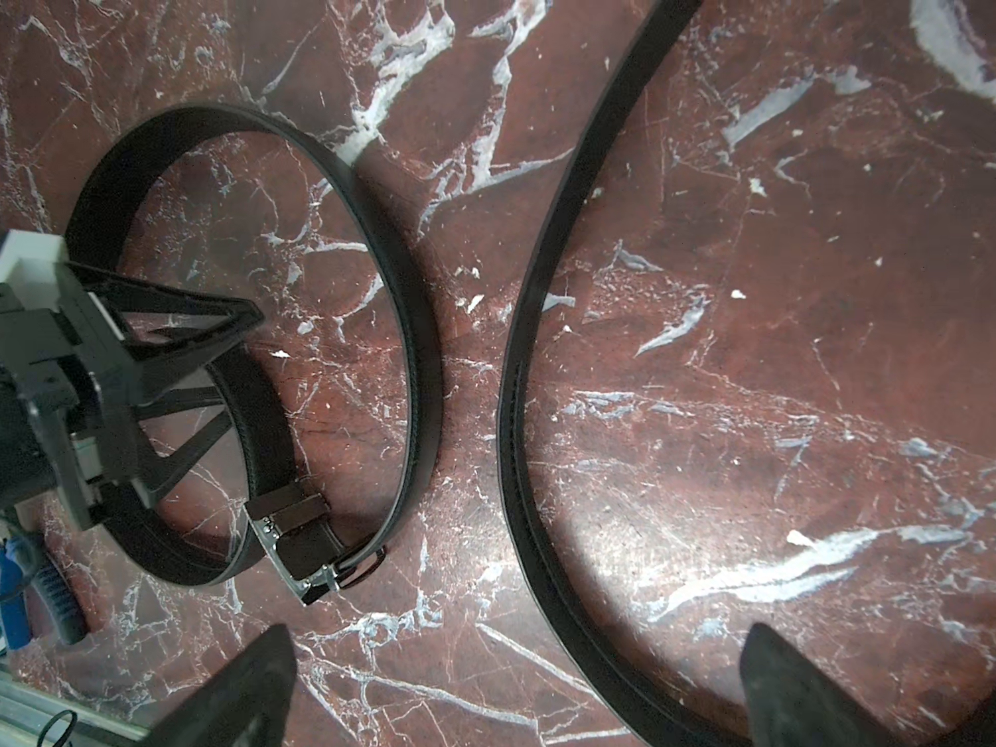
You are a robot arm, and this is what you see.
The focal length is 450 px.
**Question:** How far away along the pointing direction is the belt @ (x=169, y=134) from the gripper fingertips? [mm]
**Answer:** 257

**Question:** How much do the fingers need to go left or right to get in line with the belt @ (x=169, y=134)? [mm]
**Answer:** 222 to the left

